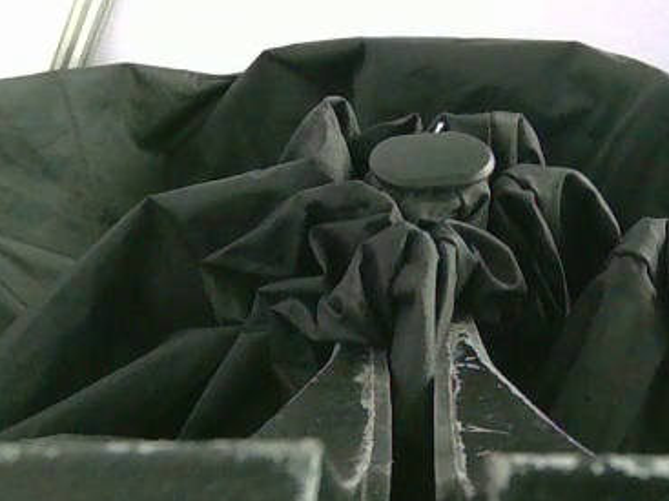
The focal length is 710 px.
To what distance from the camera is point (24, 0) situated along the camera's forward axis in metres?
0.826

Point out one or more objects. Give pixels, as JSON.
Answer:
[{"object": "round cap", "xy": [431, 161]}]

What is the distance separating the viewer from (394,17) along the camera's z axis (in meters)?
0.824

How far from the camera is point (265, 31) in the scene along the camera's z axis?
0.886 metres

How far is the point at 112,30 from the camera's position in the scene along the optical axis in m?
0.958

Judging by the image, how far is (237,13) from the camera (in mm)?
891

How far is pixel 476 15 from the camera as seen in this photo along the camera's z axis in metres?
0.790

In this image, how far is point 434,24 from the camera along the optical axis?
810 mm
